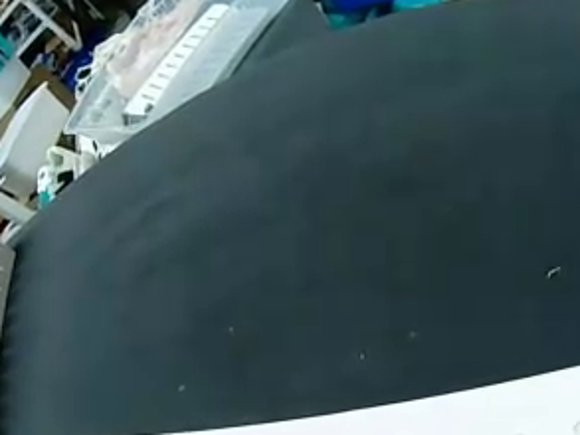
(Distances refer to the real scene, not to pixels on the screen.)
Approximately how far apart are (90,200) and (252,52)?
1.121 ft

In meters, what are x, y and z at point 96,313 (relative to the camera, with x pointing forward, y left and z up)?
(0.244, 0.127, -0.052)

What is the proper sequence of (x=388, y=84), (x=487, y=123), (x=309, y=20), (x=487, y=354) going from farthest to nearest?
1. (x=309, y=20)
2. (x=388, y=84)
3. (x=487, y=123)
4. (x=487, y=354)

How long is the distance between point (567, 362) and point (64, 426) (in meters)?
0.280

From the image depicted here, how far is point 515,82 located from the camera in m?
0.174

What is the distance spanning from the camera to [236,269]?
7.70 inches

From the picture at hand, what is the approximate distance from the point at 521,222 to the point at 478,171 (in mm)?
30

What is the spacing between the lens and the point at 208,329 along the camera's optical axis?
7.40 inches

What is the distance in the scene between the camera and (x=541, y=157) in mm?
149

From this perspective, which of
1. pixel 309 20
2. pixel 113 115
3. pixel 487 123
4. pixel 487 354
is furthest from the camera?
pixel 113 115

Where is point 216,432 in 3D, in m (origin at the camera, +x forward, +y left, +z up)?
(0.152, 0.033, -0.084)

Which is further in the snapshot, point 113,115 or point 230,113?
point 113,115

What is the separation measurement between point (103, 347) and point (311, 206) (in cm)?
14.9

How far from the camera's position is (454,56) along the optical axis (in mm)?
200

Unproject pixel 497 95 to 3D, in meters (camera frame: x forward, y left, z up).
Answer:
(0.174, -0.092, 0.062)

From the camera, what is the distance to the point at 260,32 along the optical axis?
0.571m

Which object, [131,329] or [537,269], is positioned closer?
[537,269]

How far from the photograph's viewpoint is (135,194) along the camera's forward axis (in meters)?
0.278

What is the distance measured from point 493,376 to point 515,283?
35mm

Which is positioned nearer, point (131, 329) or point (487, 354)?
point (487, 354)

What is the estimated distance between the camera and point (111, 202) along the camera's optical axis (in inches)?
11.53

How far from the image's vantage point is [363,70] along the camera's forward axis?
0.225 m
